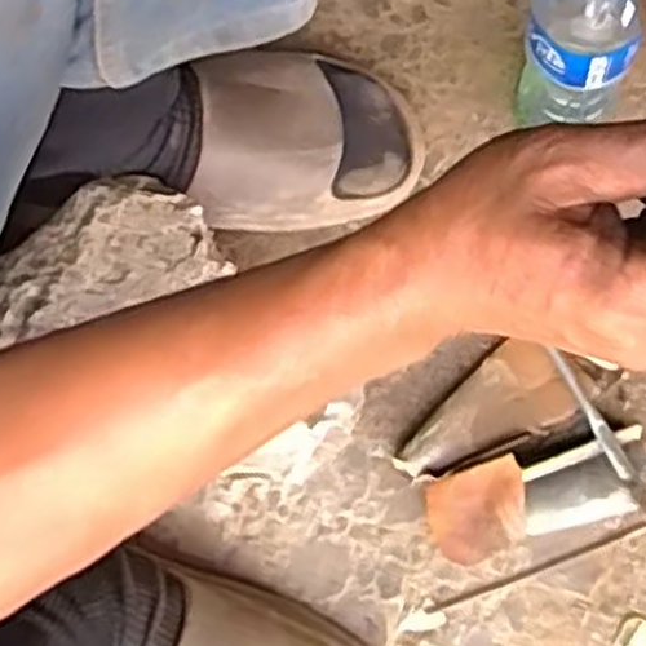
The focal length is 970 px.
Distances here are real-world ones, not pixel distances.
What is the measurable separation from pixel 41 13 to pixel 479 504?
355mm

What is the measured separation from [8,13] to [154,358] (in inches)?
6.54

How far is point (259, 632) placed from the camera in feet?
1.86

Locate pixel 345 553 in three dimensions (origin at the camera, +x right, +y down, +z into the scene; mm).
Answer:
(17, 138, 619)

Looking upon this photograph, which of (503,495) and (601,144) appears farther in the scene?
(503,495)

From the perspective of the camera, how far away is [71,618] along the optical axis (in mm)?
517

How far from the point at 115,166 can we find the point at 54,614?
24.0 centimetres

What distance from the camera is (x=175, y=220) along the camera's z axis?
0.57 m

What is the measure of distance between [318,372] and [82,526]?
9.1cm

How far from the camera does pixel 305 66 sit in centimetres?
63.7

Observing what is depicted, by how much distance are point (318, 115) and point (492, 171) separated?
33.7 cm

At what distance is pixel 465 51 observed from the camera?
0.68 m

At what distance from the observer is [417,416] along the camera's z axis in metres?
0.63

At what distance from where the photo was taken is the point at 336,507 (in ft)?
2.05

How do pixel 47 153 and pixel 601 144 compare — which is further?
pixel 47 153

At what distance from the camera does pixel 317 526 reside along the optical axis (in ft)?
2.05

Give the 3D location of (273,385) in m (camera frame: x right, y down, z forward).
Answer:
(-0.015, 0.020, 0.332)

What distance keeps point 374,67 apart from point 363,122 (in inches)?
3.08

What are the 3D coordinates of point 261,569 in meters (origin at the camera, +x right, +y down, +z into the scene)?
(-0.033, 0.145, 0.619)

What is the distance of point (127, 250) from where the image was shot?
0.57 m
